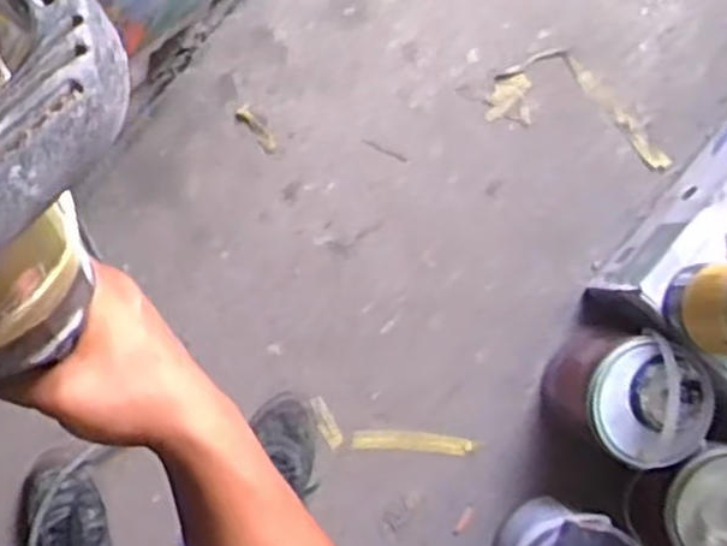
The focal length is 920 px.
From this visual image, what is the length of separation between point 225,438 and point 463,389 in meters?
0.869

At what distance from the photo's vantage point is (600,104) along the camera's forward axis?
4.356 ft

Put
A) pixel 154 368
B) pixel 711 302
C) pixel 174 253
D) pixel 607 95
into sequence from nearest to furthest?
1. pixel 154 368
2. pixel 711 302
3. pixel 174 253
4. pixel 607 95

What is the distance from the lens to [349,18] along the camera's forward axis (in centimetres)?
124.4

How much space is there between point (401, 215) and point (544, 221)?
208mm

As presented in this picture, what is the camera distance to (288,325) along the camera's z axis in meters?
1.235

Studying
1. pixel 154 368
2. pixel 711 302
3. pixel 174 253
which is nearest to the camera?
pixel 154 368

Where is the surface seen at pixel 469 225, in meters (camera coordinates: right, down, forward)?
(0.147, -0.066, 1.287)

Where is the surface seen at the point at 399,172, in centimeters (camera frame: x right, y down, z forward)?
(4.9, -13.7, 125.8)

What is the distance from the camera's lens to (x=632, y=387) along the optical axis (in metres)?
1.140

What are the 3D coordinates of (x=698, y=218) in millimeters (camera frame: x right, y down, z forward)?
(425, -69, 1187)

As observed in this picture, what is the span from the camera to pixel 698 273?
3.617 ft

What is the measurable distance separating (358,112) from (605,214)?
15.25 inches

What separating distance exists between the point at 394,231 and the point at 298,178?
150mm

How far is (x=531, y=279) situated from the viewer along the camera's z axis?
1306 millimetres

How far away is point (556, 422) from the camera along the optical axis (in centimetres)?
129.8

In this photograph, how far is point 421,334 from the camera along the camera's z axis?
1.281 m

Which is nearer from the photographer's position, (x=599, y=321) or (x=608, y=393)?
(x=608, y=393)

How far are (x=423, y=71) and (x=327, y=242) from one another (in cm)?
27.2

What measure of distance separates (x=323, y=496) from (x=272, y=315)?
258 mm

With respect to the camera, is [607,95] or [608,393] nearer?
[608,393]

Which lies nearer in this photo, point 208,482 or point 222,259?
point 208,482

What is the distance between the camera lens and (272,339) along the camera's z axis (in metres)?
1.227
